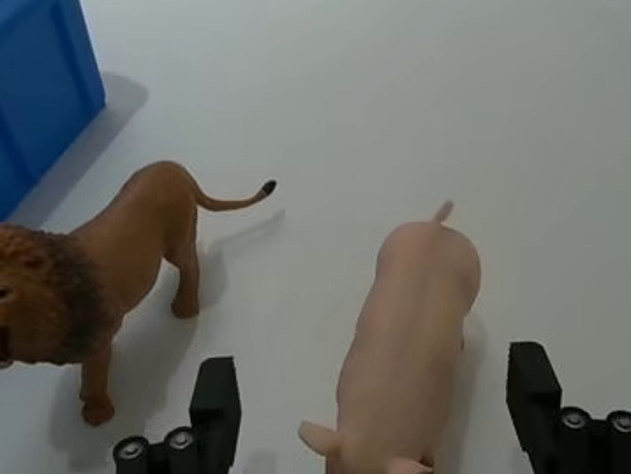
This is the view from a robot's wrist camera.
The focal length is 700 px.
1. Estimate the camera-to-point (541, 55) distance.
33 cm
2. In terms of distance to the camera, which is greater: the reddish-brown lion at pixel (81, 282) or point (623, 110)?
Point (623, 110)
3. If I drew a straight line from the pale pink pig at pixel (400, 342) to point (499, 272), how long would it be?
8 cm
